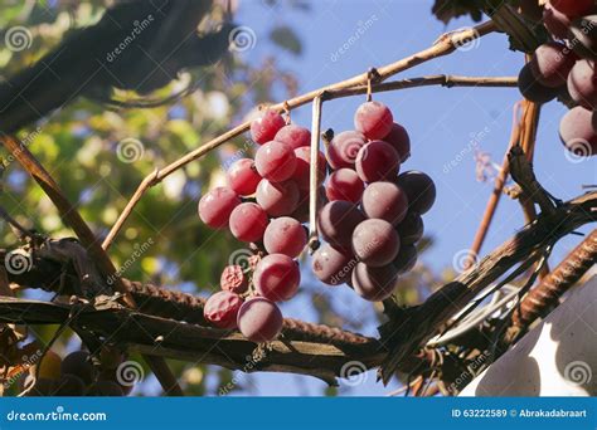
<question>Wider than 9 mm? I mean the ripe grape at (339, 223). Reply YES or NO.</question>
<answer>YES</answer>
